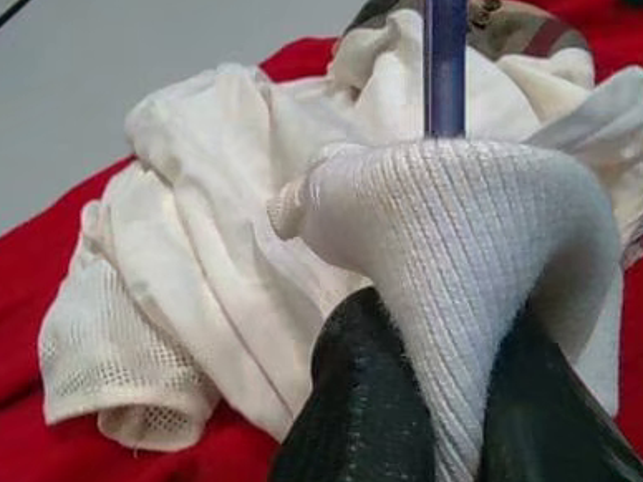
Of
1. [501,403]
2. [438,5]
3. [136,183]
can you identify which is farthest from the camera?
[136,183]

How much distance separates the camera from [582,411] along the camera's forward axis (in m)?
0.058

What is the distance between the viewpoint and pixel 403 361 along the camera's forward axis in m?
0.064

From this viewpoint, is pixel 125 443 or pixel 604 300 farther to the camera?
pixel 125 443

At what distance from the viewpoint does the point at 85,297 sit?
11.48 inches

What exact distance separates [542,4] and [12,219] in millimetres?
343

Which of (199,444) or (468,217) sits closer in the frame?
(468,217)

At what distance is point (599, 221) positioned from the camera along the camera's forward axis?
0.075 meters

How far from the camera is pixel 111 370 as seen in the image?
0.257 metres

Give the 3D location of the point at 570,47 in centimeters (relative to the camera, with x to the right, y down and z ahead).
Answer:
(11.5, -8.9, 30.7)

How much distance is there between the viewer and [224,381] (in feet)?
0.778

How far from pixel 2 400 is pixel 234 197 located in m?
0.134

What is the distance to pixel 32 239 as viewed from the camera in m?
0.397

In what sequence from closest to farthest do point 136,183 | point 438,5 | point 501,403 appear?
point 501,403, point 438,5, point 136,183

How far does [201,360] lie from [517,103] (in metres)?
0.165

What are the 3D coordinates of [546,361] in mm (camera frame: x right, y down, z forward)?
(22, 12, 63)

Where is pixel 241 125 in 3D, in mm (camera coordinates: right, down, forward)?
(-37, -55, 331)

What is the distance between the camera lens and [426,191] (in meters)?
0.064

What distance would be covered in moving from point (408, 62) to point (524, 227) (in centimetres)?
27.6

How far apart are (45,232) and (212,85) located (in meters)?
0.127

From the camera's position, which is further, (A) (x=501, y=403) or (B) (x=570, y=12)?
(B) (x=570, y=12)

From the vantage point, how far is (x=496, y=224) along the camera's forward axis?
0.211 feet

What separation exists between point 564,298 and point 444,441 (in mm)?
29
